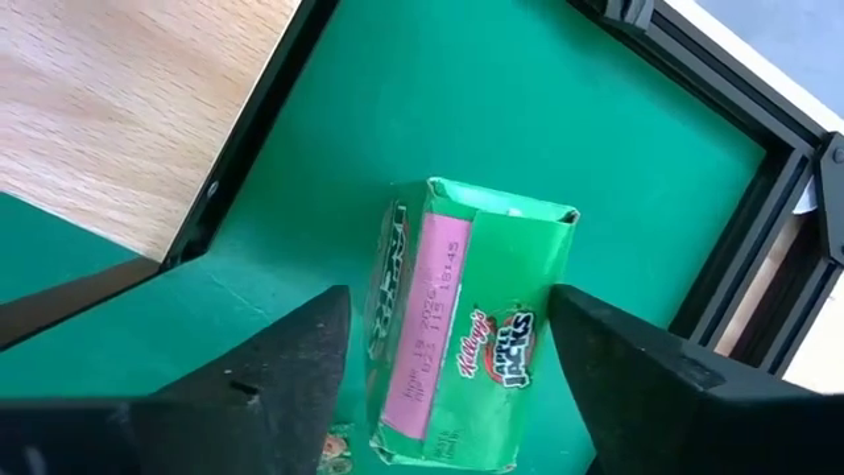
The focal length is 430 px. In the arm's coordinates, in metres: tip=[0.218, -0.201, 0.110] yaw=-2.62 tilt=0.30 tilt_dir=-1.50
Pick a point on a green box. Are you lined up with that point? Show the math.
Green box: pixel (468, 338)
Going straight down, the gripper lands at: (461, 309)
Gap right in the image ≈ 0.001 m
Gap up in the image ≈ -0.005 m
Image right, in the arm's axes = (cos(yaw), sin(yaw)) = (cos(-2.62), sin(-2.62)) = (-0.867, -0.498)
Image up, in the arm's axes = (-sin(yaw), cos(yaw)) = (0.498, -0.867)
Move = gap right · image right + gap up · image up = 0.001 · (-0.867, -0.498) + (-0.005) · (0.498, -0.867) = (-0.003, 0.004) m
New position = tip + move = (0.218, -0.201) + (-0.003, 0.004) = (0.215, -0.197) m
Distance to move = √((-0.003)² + 0.004²) = 0.005 m
Lined up (within 0.02 m)? 0.005 < 0.02, so yes
